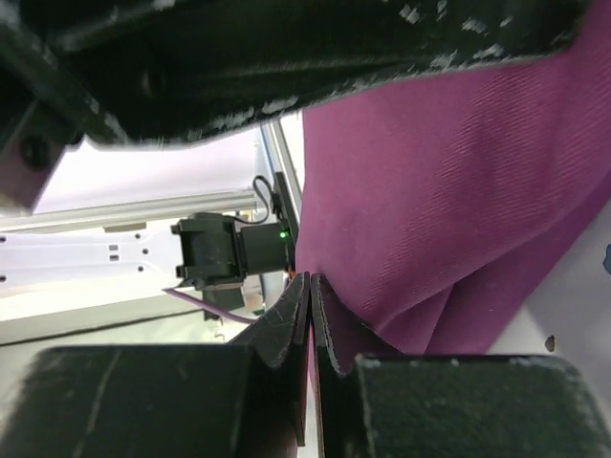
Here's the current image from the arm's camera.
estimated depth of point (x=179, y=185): 0.763 m
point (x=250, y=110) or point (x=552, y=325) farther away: point (x=552, y=325)
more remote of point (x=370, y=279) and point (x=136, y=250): point (x=136, y=250)
